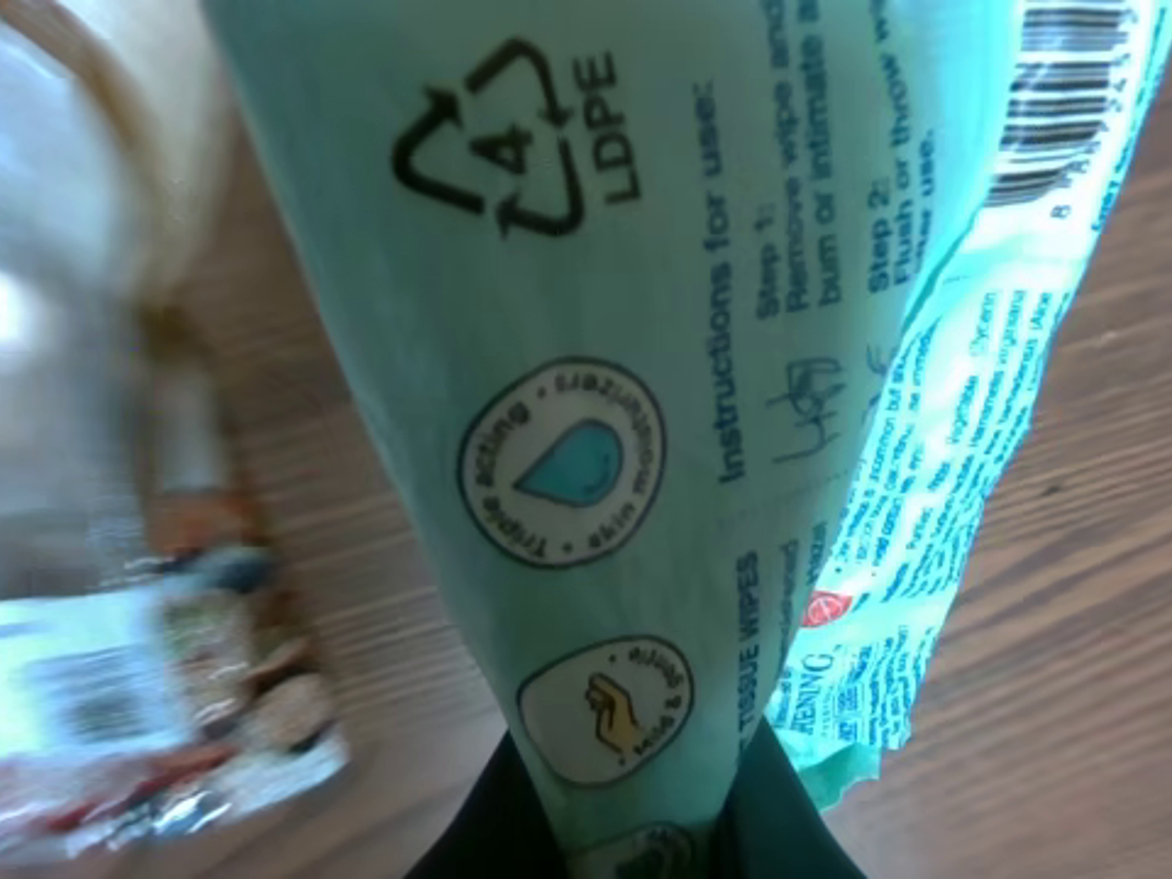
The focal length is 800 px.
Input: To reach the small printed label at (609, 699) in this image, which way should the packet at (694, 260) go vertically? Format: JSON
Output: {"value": "down"}
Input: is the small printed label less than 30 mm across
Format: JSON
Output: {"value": true}
